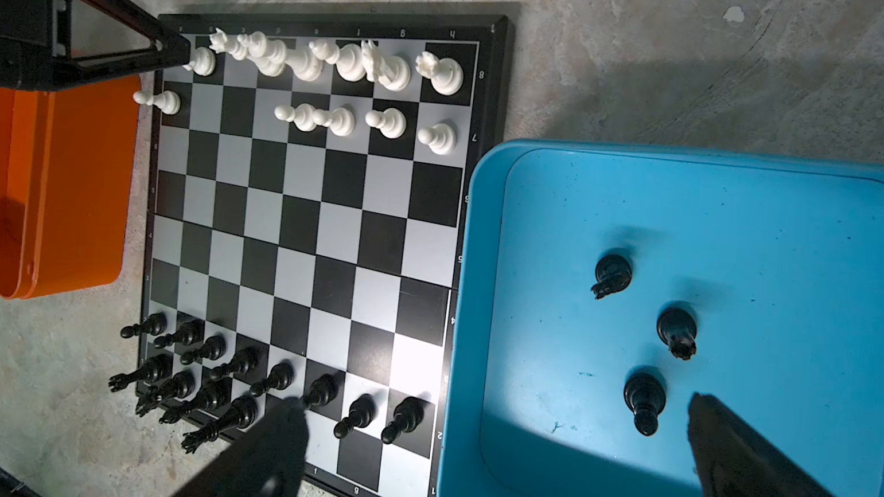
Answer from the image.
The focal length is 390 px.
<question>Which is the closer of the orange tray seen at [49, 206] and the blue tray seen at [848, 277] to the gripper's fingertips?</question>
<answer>blue tray</answer>
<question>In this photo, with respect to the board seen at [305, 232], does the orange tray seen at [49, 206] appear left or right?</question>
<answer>left</answer>
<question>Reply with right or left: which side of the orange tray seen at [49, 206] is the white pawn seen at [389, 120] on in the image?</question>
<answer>right</answer>
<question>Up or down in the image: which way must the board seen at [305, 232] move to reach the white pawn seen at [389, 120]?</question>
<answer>up</answer>
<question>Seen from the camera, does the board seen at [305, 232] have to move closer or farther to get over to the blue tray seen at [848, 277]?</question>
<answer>closer</answer>
